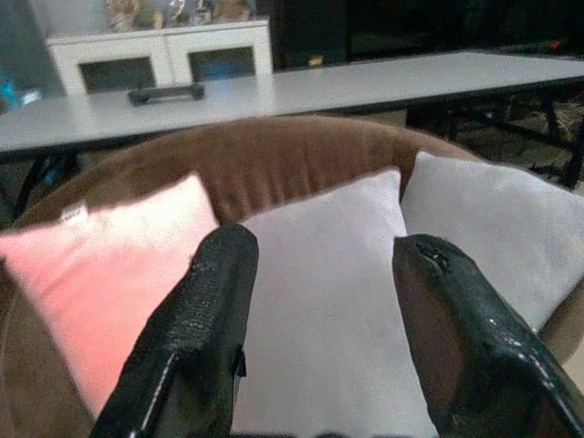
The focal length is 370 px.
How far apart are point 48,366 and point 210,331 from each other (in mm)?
483

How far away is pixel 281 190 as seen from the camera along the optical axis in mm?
666

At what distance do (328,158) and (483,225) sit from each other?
0.30m

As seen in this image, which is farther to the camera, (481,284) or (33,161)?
(33,161)

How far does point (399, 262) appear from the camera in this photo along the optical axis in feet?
0.30

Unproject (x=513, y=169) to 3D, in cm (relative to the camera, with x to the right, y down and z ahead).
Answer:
(29.2, -6.6, 49.9)

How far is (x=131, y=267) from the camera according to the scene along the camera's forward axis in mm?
446

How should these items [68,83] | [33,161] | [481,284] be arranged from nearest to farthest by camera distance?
[481,284]
[33,161]
[68,83]

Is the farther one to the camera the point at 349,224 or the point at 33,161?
the point at 33,161

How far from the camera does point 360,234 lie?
0.41m

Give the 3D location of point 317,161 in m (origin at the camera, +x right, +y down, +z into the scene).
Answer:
(0.040, -0.102, 0.679)

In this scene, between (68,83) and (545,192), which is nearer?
(545,192)

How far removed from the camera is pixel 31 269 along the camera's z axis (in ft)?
1.35

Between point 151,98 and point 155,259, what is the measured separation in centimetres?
70.7

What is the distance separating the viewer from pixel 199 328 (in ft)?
0.20

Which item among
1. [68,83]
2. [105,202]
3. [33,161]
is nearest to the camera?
[105,202]

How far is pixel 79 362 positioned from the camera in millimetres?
406

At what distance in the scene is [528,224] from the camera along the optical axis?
446mm

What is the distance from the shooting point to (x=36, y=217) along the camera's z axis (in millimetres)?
540

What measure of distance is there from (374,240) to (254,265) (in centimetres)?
32.7

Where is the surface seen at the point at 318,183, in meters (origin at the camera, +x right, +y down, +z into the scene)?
(0.043, -0.062, 0.673)

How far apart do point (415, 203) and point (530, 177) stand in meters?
0.15

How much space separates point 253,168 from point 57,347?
0.39 m
